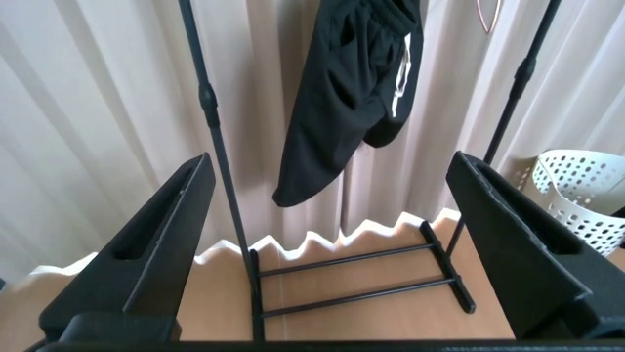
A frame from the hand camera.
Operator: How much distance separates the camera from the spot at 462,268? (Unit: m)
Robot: Roughly 1.264 m.
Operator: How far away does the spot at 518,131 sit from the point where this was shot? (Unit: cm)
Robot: About 112.4 cm.
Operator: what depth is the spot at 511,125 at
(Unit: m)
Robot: It's about 1.096 m away.
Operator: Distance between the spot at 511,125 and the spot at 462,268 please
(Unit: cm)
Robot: I'd say 57.7 cm.
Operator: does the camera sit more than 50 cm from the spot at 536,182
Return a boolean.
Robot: True
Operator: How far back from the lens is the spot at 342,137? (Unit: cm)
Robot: It's roughly 62.4 cm from the lens.
